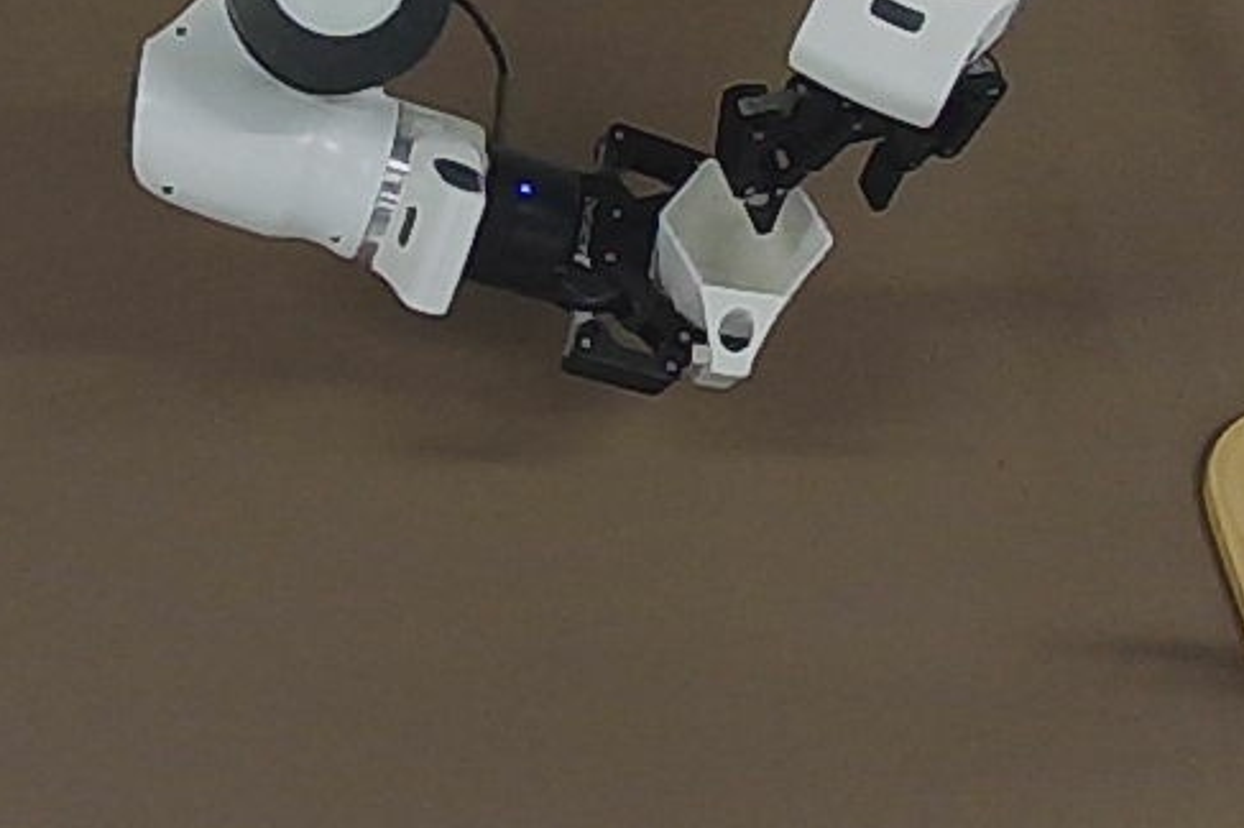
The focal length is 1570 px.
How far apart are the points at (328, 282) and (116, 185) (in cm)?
16.9
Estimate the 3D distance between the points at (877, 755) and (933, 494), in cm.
16.7
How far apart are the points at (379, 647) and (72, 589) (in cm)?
18.2
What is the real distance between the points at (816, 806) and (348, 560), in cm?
29.5
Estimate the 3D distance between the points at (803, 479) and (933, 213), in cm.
23.3
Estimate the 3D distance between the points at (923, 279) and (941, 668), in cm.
26.5
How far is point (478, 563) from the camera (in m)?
0.922
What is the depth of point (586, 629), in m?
0.901
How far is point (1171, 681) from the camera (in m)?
0.886
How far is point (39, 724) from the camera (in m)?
0.866
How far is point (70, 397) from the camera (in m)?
0.985
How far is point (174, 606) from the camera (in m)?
0.905
